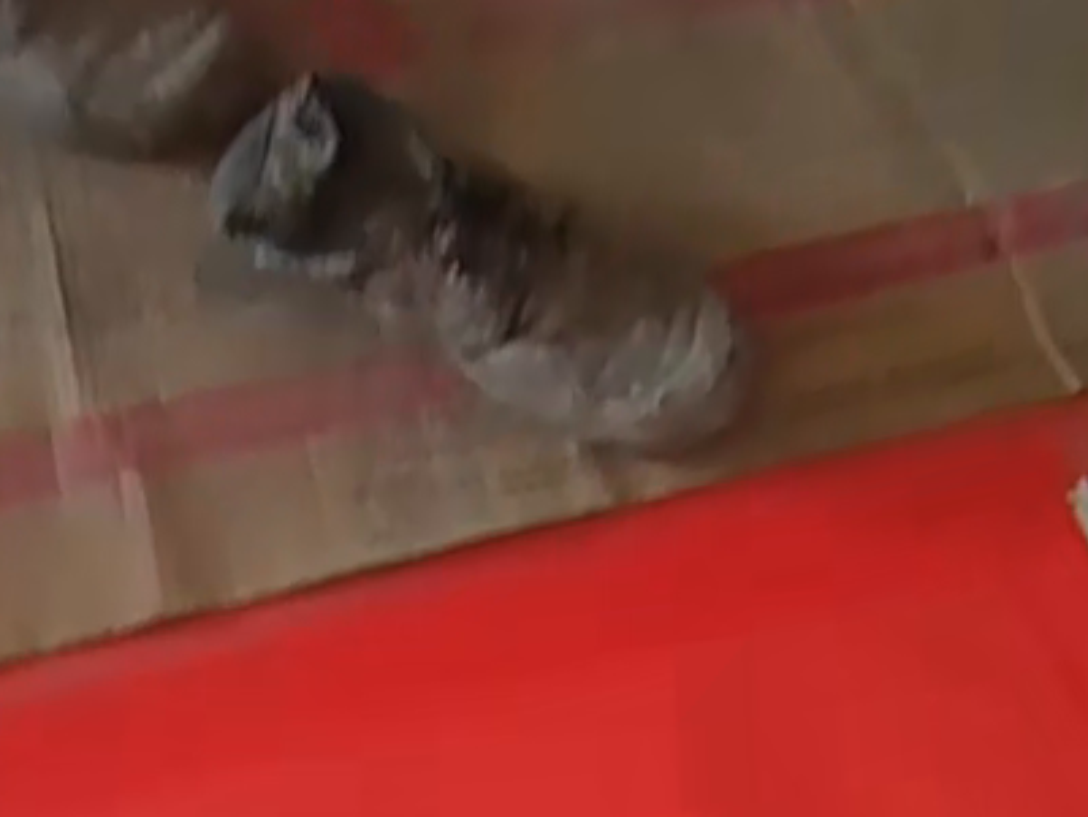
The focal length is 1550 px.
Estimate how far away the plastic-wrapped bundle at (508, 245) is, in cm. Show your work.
Edge pixels: (237, 132), (740, 406)
True size ≈ 25.3 cm
Size in the image = √((740 − 237)² + (406 − 132)²) = 573 px
Depth = focal length × true size / size in the image = 1550 × 25.3 / 573 = 68.4 cm
